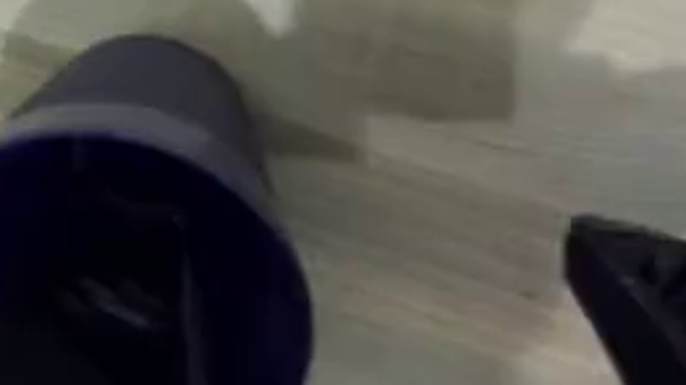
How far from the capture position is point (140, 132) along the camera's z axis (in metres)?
0.175

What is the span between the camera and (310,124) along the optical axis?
0.257 metres

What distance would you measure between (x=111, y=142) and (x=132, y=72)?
4.0 cm

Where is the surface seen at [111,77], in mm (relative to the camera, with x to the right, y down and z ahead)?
(-50, -25, 202)

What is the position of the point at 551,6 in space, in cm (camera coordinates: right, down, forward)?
(5.1, -4.6, 25.2)

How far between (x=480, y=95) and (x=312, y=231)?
57 mm

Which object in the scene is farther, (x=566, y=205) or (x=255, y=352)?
(x=566, y=205)

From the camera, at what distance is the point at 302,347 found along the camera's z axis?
0.171 m

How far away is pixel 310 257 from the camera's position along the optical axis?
27.3 centimetres

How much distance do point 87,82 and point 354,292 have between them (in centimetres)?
11.2

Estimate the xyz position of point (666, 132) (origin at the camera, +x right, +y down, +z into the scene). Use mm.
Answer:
(82, -16, 268)

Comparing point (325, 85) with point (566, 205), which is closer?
point (325, 85)

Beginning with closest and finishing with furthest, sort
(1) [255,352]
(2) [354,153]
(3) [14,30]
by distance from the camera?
(1) [255,352] → (3) [14,30] → (2) [354,153]

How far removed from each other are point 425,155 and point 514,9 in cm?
4.3

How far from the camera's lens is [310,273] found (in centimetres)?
27.5

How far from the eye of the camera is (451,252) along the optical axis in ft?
0.905

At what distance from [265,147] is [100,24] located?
2.17 inches

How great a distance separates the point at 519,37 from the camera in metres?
0.254

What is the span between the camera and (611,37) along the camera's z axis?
0.257 metres

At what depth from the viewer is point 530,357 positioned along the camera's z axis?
292 mm

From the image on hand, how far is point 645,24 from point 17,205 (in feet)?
0.539

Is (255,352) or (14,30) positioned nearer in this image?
(255,352)

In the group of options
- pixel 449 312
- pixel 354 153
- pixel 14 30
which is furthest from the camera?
pixel 449 312
